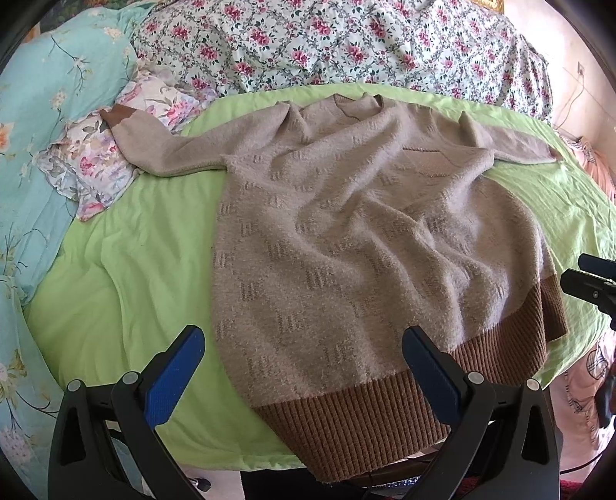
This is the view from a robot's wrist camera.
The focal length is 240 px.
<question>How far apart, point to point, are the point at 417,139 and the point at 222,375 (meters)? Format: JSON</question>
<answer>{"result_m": 0.480}</answer>
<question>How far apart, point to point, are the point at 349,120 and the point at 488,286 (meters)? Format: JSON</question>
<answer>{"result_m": 0.377}</answer>
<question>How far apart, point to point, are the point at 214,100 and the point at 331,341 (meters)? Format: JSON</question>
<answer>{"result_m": 0.619}</answer>
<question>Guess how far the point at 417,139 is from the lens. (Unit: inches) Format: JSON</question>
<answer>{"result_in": 14.9}</answer>
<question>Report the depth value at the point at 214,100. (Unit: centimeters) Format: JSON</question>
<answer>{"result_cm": 48.7}</answer>
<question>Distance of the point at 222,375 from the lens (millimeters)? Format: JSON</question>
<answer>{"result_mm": 177}</answer>
